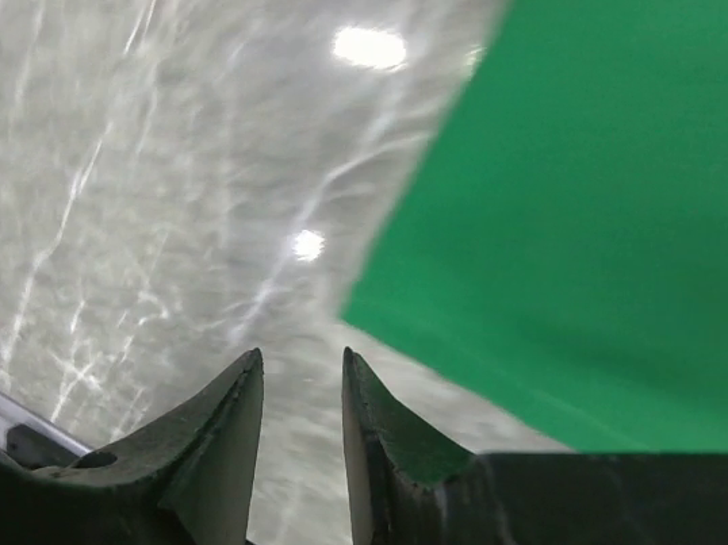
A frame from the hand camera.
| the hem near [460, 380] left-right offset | 68mm right |
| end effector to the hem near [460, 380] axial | 42mm |
